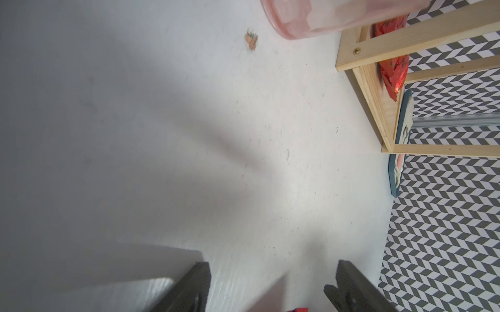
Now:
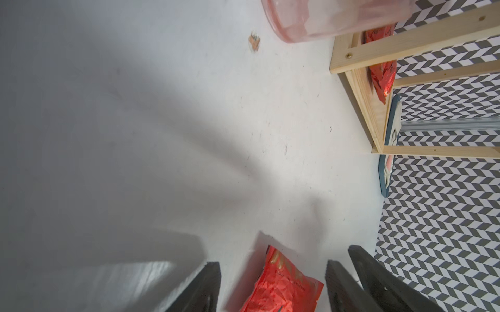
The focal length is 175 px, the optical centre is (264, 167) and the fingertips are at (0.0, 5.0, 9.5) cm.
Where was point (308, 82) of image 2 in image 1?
[312, 81]
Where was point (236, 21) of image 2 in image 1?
[231, 20]
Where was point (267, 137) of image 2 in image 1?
[267, 142]
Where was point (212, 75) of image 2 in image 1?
[203, 79]
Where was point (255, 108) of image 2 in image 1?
[253, 113]
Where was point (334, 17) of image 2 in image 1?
[340, 9]
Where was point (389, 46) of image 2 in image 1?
[401, 39]
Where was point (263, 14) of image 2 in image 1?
[261, 10]
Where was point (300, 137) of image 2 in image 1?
[304, 140]
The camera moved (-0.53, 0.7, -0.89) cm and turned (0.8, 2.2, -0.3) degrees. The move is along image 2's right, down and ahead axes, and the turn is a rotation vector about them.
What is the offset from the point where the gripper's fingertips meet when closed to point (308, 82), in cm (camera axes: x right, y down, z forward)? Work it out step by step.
In image 1: (312, 81)
Lens distortion: small
With the camera's turn undone = (312, 81) rotated by (-0.8, -2.2, 0.3) degrees = (305, 85)
Shift in x = 305 - 308 = -3 px, too small to triangulate
Depth by eye ~ 17.7 cm
Right of the camera ~ 4.5 cm
Down from the camera ~ -8.1 cm
Offset = (right, down, depth) - fingertips = (4.5, -8.1, 17.7) - (0.0, 5.0, 9.5) = (4.5, -13.1, 8.2) cm
Would closing now pinch that exact spot? no
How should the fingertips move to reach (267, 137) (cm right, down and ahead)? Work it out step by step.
In image 1: (267, 142)
Lens distortion: small
With the camera's turn undone = (267, 142) rotated by (-0.8, -2.2, 0.3) degrees = (260, 144)
Shift in x = 260 - 267 = -7 px, too small to triangulate
Depth by eye ~ 13.8 cm
Right of the camera ~ 0.3 cm
Down from the camera ~ -2.2 cm
Offset = (right, down, depth) - fingertips = (0.3, -2.2, 13.8) - (0.0, 5.0, 9.5) = (0.3, -7.2, 4.3) cm
Would closing now pinch that exact spot? no
